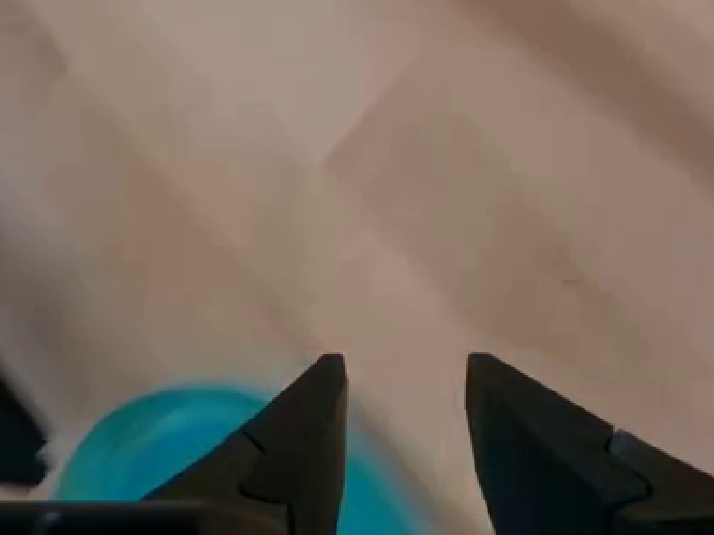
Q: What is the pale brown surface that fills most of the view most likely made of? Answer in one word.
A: Wood
Q: How far off is the cyan plate located at (161, 435) from whoever took this picture? No need to be exact.
A: 23 cm
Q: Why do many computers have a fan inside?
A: A fan moves air through the computer to carry heat away from its parts.
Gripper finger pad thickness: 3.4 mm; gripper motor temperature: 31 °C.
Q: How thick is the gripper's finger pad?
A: 3.4 mm
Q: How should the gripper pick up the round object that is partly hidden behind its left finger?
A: Grip it gently by the rim and keep it level while lifting.
Q: What's the camera's distance to the spot at (302, 286)? No need to be exact.
A: 21 cm
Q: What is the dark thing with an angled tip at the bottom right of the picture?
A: A gripper finger
Q: When you look at this photo, can you tell me which of the two, the spot at (549, 528) or the spot at (28, 30), is positioned farther away from the camera that took it?
A: the spot at (28, 30)
